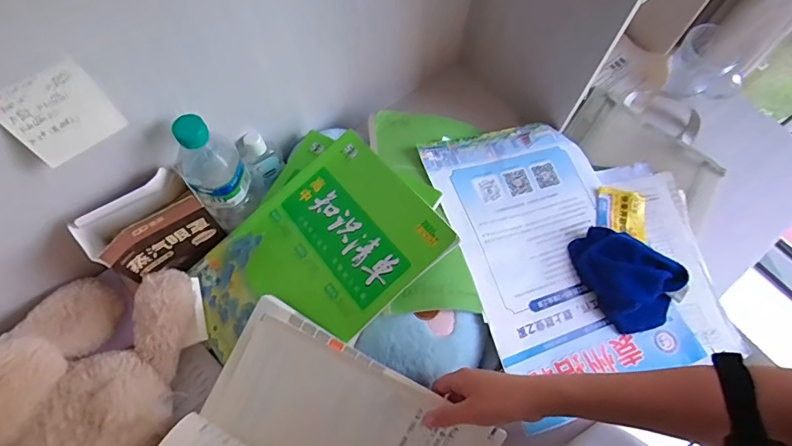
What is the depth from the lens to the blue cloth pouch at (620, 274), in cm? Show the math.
Edges: (567, 245), (670, 305)
Physical size across the line of sight ≈ 15.2 cm
Size in the image = sqrt((670 - 567)^2 + (305 - 245)^2) = 119 px
Focal length ≈ 450 px
Depth = focal length * physical size / size in the image = 450 * 15.2 / 119 = 57.5 cm
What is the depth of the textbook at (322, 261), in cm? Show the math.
Edges: (217, 358), (407, 185)
Physical size across the line of sight ≈ 29.7 cm
Size in the image = sqrt((407 - 217)^2 + (358 - 185)^2) = 257 px
Depth = focal length * physical size / size in the image = 450 * 29.7 / 257 = 52.0 cm
